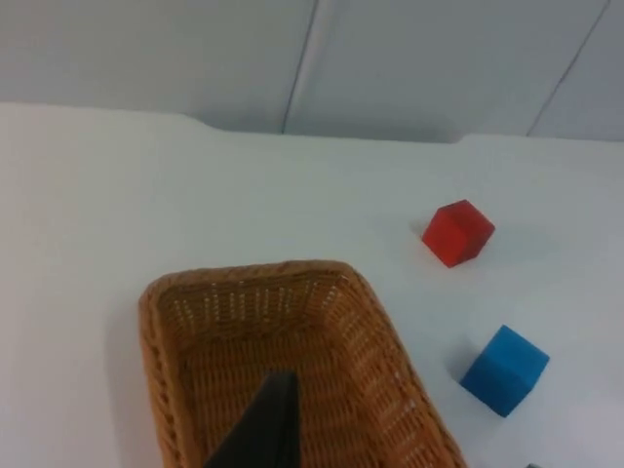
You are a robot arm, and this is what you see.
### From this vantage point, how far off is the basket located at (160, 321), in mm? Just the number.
437

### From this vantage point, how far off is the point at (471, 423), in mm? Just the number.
524

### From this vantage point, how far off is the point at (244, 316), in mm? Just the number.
508

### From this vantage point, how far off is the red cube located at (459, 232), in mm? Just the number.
641

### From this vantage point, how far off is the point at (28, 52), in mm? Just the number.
626

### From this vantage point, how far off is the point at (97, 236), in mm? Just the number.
555

